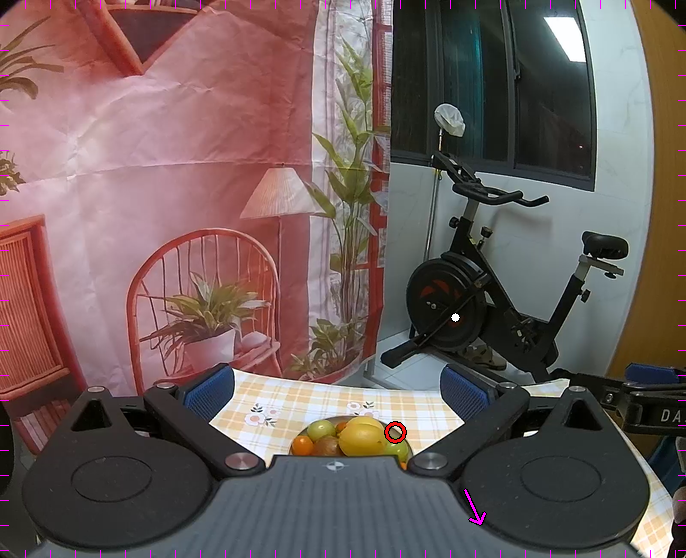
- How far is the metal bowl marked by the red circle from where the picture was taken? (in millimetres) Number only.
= 495
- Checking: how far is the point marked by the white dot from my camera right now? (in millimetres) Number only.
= 1494
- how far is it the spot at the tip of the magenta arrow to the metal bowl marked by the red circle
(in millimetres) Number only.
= 502
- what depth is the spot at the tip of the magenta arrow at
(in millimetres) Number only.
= 40
